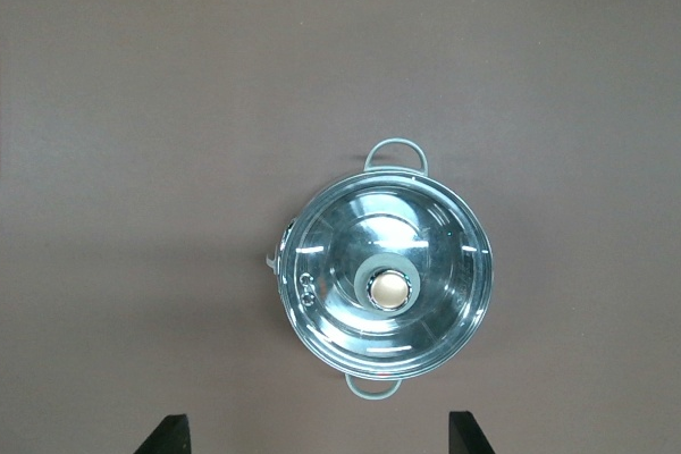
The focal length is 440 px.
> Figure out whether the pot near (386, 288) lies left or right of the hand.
The pot near (386, 288) lies to the gripper's right.
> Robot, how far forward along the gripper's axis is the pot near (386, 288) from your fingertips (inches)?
To be level with the pot near (386, 288), the gripper must still advance 11.1 inches.
